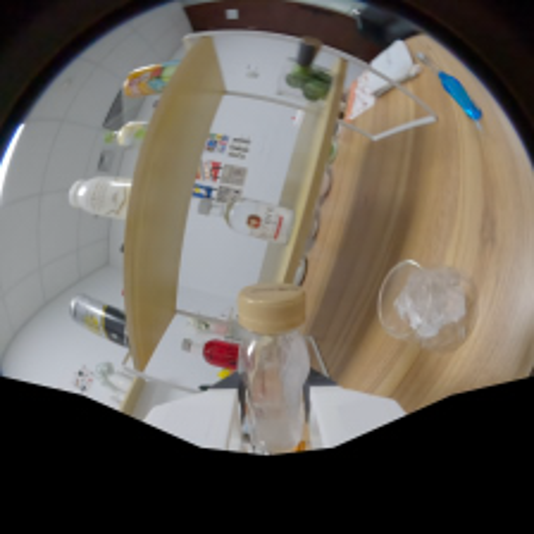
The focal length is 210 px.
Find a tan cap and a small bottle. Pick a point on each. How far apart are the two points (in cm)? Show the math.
Tan cap: at (263, 308), depth ≈ 8.7 cm
Small bottle: at (258, 220), depth ≈ 19.8 cm
Gap in the image plane ≈ 6.4 cm
Depth gap = 19.8 - 8.7 = 11.1 cm
Total distance = sqrt(gap in the image plane^2 + depth gap^2) = sqrt(6.4^2 + 11.1^2) = 12.8 cm
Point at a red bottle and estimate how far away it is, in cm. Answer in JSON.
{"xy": [218, 354], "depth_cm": 25.2}
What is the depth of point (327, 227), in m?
0.535
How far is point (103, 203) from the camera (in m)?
0.179
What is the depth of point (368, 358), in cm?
25.5
